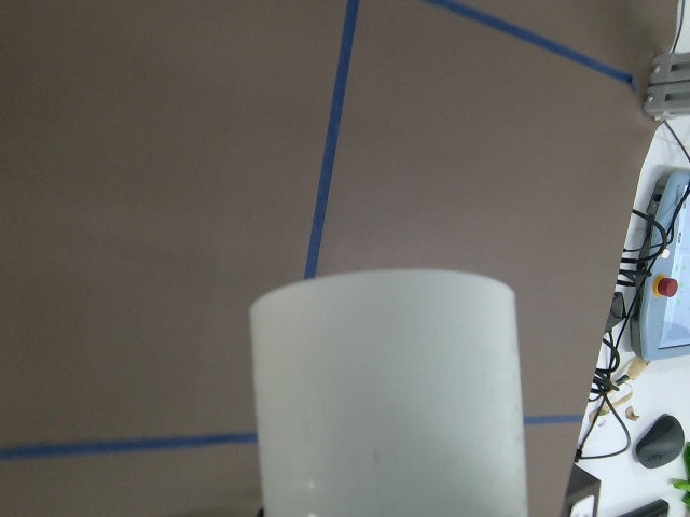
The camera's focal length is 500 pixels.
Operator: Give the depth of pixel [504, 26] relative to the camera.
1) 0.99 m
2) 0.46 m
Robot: 2
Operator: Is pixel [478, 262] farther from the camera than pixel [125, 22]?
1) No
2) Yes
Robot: 2
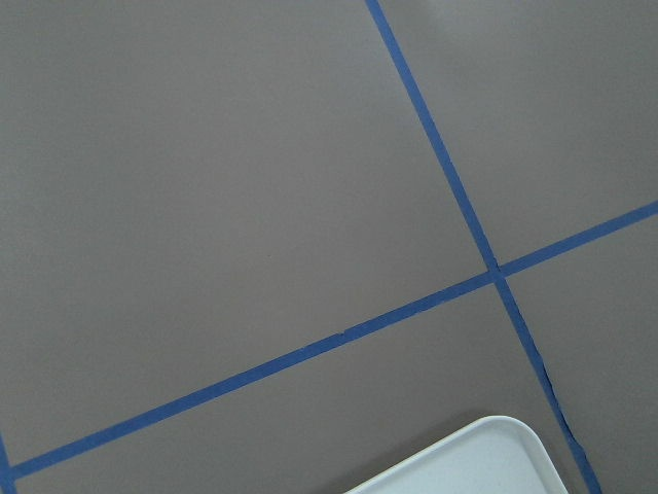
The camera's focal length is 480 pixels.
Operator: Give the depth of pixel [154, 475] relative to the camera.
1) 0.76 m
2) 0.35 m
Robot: 2
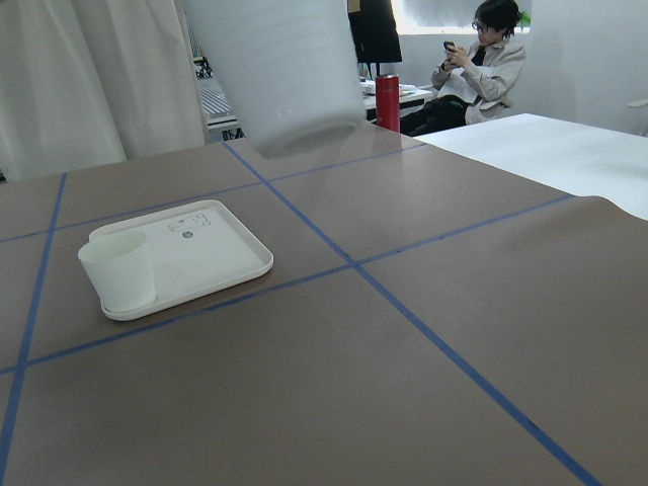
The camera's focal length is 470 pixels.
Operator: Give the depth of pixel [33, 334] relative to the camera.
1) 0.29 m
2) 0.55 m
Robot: 2
